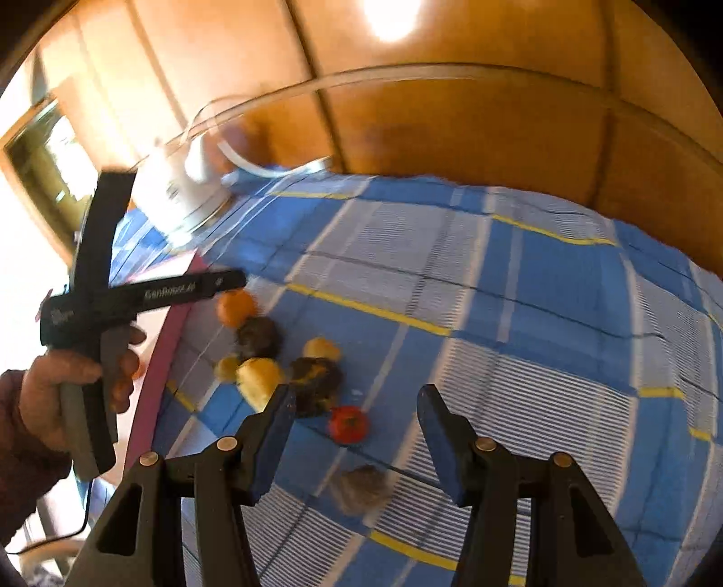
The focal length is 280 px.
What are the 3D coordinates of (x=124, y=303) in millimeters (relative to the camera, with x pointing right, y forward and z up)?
(-131, 116, 7)

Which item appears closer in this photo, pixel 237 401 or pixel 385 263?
pixel 237 401

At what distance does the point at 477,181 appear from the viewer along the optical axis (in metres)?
0.329

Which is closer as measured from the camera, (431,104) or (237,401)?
(237,401)

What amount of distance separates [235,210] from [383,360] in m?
0.384

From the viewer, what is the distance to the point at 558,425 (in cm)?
14.6

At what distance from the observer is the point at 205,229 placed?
0.414 meters

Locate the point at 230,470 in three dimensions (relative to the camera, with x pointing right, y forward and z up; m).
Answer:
(-0.036, 0.064, -0.044)

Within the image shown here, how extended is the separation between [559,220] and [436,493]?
12.14 inches

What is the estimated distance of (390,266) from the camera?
0.863 ft

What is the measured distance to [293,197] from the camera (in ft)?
1.271

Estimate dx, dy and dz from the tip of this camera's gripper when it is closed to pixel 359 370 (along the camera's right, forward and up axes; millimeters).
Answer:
(2, 82, -6)

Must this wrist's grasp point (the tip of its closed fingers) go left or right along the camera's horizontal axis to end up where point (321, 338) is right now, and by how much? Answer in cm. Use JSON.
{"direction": "left", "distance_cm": 2.8}

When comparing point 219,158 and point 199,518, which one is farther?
point 219,158

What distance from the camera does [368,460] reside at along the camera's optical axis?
17.0 centimetres

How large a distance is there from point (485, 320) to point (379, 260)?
0.119 meters

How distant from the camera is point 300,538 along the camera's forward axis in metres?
0.141

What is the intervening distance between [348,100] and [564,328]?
15.22 inches

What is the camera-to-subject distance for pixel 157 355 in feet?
0.763

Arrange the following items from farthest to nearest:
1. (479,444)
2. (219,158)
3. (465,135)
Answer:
(219,158)
(465,135)
(479,444)

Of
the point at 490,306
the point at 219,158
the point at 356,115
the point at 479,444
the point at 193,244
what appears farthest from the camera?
the point at 219,158

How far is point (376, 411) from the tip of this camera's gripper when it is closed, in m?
0.069

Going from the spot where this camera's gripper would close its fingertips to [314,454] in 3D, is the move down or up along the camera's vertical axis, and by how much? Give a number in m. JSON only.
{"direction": "down", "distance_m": 0.063}

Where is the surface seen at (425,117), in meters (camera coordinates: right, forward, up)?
(0.091, 0.287, 0.258)

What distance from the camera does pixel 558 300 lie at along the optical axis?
0.197 meters

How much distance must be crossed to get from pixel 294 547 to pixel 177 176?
0.492 metres

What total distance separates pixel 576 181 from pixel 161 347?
533 mm
